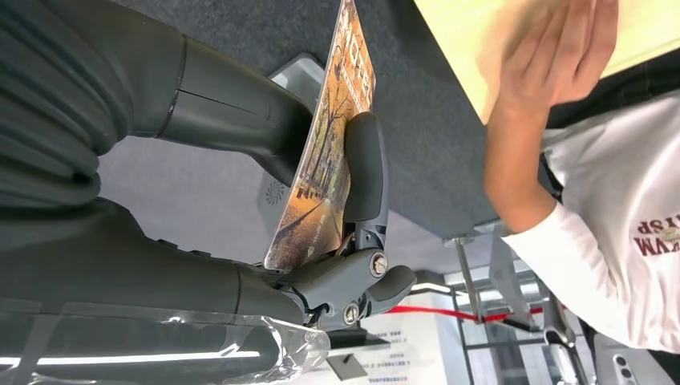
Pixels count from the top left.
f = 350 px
What distance separates point x=462, y=57 from the camera, in cm? Format: JSON Answer: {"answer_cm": 42.5}
Point x=382, y=67 is how far from the camera, in cm? Format: JSON Answer: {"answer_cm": 148.4}
Please give distance of point x=462, y=57 from point x=382, y=67. In cm, please. Format: JSON Answer: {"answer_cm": 112.7}
the depth at point x=452, y=46, in cm? Format: JSON Answer: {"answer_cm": 41.0}
